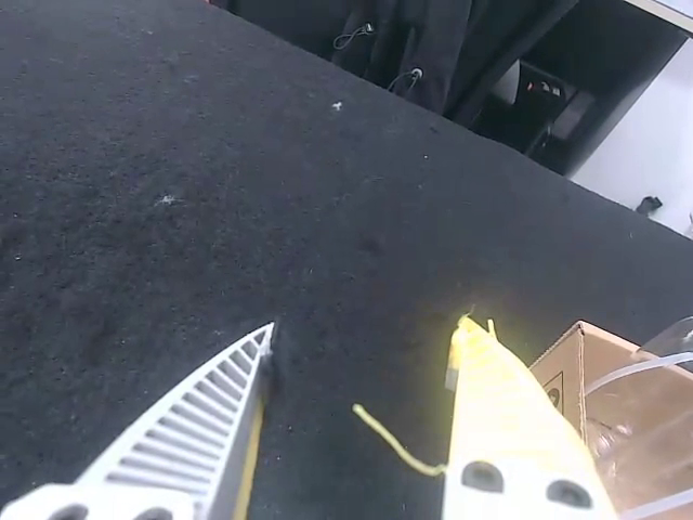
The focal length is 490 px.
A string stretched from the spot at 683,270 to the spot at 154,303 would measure 15.3 inches.
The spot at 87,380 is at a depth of 7.9 inches.
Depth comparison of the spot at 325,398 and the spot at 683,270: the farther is the spot at 683,270.
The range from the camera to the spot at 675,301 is 14.1 inches.
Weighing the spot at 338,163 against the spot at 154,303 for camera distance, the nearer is the spot at 154,303.
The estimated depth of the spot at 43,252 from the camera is 9.3 inches.
